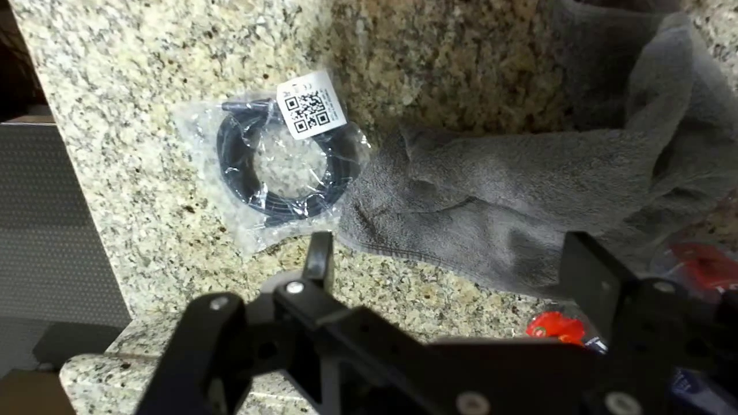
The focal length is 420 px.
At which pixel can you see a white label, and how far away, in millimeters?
(312, 105), 365 millimeters

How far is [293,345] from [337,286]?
0.386m

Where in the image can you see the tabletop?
(144, 143)

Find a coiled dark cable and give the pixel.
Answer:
(238, 173)

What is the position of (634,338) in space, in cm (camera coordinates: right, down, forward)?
(5.5, 2.7, 8.9)

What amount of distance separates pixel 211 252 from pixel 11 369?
239.4cm

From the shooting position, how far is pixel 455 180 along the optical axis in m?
0.313

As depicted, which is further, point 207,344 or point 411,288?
point 411,288

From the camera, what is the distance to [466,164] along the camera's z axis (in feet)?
1.009

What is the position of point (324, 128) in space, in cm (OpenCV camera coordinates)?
(-4.1, -7.1, 37.2)

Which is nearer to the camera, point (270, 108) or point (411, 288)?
point (270, 108)

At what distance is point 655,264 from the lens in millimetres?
409

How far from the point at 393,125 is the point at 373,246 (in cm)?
11.7

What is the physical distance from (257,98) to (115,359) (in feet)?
1.108

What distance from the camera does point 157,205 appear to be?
48.0cm

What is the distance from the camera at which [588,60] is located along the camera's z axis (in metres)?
0.323

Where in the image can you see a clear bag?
(282, 167)

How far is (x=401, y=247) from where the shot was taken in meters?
0.431

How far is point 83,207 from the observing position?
5.273 ft

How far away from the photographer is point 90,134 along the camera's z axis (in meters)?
0.448

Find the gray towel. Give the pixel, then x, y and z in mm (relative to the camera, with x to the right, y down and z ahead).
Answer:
[519, 178], at (103, -21, 295)

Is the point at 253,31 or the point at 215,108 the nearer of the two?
the point at 253,31
